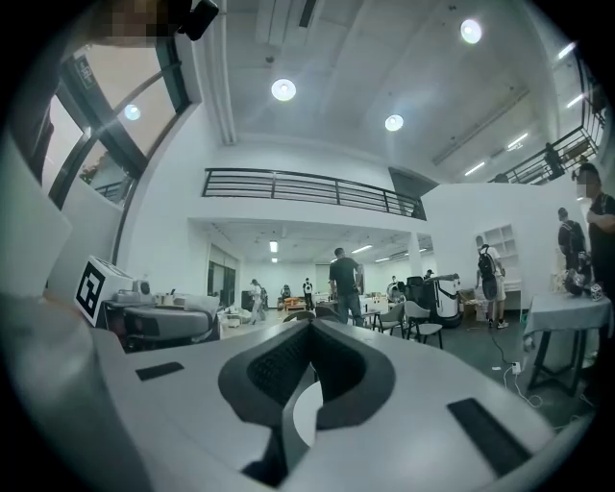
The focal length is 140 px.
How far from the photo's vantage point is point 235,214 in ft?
10.415

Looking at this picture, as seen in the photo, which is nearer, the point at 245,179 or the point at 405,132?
the point at 245,179

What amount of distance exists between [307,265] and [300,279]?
0.853 m

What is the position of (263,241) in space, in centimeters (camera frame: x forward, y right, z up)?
(547.0, -177.8, 18.2)

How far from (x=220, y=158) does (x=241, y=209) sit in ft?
7.522

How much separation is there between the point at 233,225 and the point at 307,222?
7.587ft

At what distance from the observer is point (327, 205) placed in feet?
11.969

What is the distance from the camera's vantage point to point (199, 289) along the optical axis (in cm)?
341.4

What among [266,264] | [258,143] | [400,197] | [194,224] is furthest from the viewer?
[266,264]

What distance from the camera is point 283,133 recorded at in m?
4.160

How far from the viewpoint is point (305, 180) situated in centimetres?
409.0

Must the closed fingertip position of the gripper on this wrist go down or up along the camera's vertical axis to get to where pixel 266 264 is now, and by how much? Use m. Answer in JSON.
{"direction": "down", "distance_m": 0.914}

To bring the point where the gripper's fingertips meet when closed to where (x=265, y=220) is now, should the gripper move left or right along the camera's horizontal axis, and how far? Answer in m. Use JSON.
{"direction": "left", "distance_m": 1.029}

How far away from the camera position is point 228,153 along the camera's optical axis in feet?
12.621

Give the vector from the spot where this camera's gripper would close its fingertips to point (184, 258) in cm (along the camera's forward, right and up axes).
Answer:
(271.6, -294.3, -24.4)

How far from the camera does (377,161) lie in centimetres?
529.7

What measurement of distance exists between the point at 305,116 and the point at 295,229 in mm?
4114

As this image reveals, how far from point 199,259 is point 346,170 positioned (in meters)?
5.506

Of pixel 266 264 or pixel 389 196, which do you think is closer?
pixel 389 196

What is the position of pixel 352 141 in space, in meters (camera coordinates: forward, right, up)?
(4.785, 1.622, 4.024)

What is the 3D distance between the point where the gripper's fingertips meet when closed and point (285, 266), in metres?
7.755

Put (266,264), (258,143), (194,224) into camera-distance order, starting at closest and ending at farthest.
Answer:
(194,224)
(258,143)
(266,264)

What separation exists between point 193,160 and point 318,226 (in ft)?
11.800

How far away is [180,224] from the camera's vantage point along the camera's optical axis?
102.53 inches

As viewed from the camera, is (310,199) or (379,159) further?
(379,159)

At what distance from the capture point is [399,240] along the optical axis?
563.3 cm

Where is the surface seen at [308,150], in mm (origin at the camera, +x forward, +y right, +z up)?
(4617, -35, 3401)
